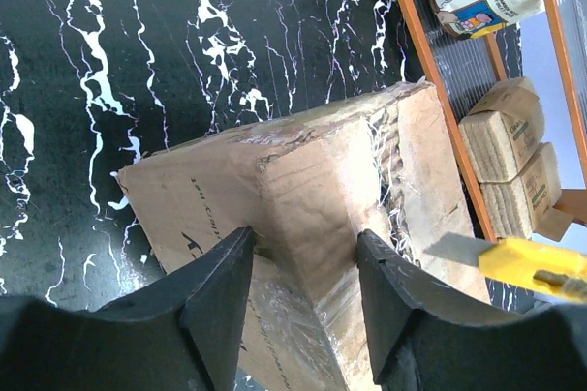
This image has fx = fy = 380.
The side of the gripper that the yellow utility knife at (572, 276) is on is the right.
